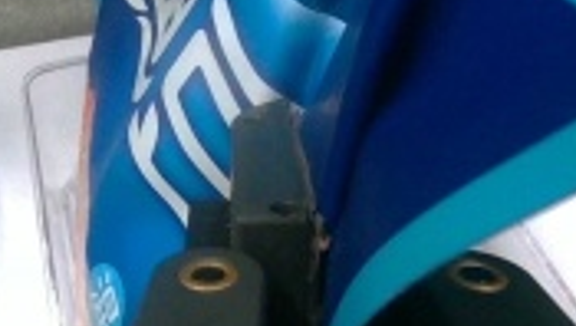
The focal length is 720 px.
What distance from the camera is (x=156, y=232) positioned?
0.521ft

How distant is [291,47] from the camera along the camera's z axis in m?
0.10

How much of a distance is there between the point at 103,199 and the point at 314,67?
91 mm

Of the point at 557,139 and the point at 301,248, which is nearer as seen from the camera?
the point at 557,139

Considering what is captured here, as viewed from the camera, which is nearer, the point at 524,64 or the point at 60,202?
the point at 524,64

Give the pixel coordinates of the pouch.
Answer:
(452, 18)

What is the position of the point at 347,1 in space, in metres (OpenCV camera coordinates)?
(0.007, -0.021, 0.093)

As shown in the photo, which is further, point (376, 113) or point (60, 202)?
point (60, 202)

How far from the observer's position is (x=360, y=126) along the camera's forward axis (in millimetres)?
76

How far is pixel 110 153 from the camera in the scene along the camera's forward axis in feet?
0.56

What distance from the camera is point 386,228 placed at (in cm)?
6.9

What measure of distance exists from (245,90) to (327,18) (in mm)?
25

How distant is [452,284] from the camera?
78 millimetres

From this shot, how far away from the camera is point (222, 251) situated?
0.08 meters

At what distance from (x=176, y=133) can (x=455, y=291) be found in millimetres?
80

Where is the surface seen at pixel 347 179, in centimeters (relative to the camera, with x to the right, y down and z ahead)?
(0.6, 0.2, 8.0)

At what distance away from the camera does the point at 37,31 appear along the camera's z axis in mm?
1269
